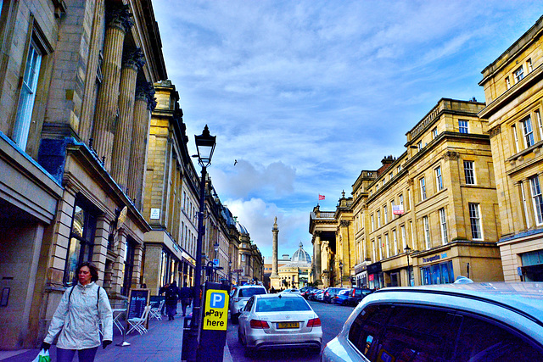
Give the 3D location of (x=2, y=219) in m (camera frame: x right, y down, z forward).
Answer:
(-7.23, 1.03, 11.41)

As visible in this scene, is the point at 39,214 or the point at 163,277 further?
the point at 163,277

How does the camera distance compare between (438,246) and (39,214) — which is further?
(438,246)

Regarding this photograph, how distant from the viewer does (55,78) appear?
1359 centimetres

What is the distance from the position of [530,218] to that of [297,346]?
21221 millimetres

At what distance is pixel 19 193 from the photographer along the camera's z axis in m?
10.5

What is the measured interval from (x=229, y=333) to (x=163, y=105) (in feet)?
73.5

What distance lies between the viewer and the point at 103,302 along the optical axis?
5840 millimetres

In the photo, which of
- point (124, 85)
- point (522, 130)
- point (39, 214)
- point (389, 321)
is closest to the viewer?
point (389, 321)

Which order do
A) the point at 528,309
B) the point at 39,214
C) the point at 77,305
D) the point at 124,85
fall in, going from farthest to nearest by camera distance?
the point at 124,85, the point at 39,214, the point at 77,305, the point at 528,309

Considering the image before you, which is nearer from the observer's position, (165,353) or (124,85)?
(165,353)

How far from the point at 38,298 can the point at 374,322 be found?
35.8 ft

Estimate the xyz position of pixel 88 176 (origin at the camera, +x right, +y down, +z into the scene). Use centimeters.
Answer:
(-636, -15, 1479)

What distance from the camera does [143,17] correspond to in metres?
23.3

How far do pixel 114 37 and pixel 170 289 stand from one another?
1234cm

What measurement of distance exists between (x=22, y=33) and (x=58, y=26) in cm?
289

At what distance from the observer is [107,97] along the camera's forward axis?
18219mm

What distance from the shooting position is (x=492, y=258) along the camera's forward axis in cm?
3275

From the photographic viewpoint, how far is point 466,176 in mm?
34844

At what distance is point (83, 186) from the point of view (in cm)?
1433

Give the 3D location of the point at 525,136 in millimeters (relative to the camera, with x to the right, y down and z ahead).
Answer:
(15674, -2721, 26219)

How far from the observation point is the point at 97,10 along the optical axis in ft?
53.5

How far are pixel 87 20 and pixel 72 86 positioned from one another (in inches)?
110
